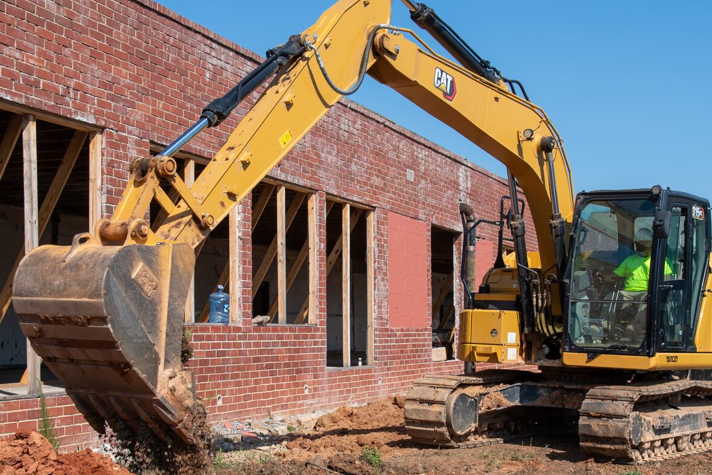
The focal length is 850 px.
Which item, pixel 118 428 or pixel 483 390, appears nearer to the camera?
pixel 118 428

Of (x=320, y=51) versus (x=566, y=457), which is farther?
(x=566, y=457)

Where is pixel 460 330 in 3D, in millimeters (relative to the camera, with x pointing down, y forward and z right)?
(1151, 10462, 1296)

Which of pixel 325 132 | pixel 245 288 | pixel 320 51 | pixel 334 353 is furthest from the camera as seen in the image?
pixel 334 353

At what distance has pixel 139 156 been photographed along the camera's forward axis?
10173mm

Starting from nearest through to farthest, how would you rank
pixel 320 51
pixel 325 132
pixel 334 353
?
pixel 320 51 < pixel 325 132 < pixel 334 353

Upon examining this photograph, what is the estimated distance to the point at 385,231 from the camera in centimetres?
1589

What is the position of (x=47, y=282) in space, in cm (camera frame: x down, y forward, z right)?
(29, 537, -196)

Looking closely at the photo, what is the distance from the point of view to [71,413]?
352 inches

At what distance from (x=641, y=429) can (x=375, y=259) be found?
7147 millimetres

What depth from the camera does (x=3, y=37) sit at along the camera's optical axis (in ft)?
27.7

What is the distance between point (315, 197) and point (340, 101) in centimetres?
184

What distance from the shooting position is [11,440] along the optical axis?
5854 millimetres

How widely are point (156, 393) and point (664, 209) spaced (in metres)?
6.21

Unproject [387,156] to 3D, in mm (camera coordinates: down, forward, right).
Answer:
(-1532, 16037, 596)

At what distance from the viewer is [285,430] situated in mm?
11703

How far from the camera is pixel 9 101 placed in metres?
8.47

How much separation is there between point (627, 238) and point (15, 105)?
670 centimetres

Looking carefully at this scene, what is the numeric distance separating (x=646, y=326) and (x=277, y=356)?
552 centimetres

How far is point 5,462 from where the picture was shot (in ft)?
18.1

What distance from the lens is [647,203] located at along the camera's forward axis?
9.46m

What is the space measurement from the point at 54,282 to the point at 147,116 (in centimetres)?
529

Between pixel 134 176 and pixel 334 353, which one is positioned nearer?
pixel 134 176
